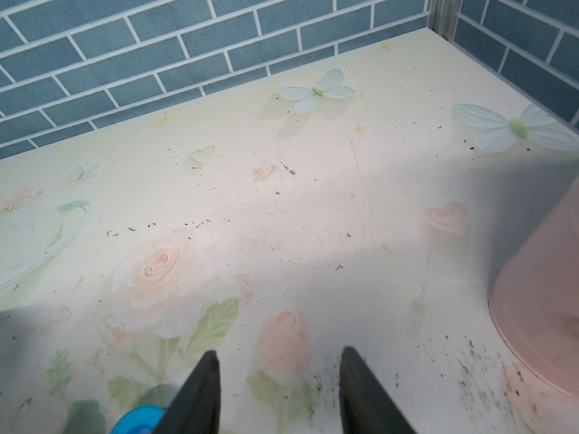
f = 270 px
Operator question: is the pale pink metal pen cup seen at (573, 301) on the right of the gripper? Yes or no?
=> yes
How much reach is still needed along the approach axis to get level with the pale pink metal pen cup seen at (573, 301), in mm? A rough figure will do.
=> 36
